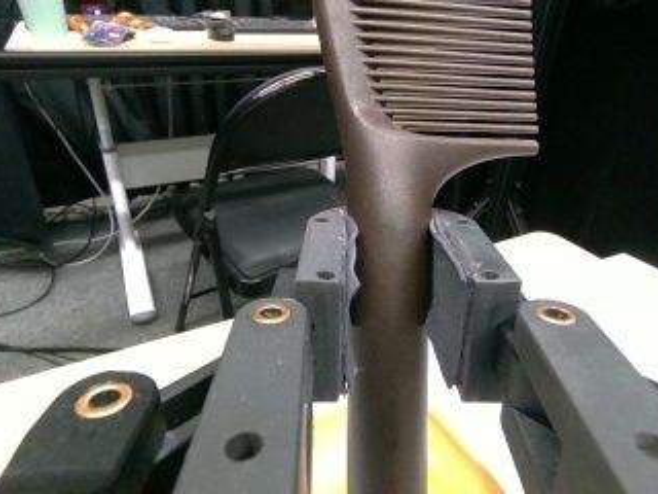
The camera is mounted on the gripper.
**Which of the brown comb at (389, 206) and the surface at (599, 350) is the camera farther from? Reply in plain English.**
Farther: the brown comb at (389, 206)

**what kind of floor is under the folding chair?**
grey carpet

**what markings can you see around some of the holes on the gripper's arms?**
some of the holes have shiny copper or gold coloured rings around them.

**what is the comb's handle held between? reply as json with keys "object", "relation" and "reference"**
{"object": "comb", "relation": "held between", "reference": "gripper jaws"}

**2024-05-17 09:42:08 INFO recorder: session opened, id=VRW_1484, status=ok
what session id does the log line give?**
the session id is VRW_1484.

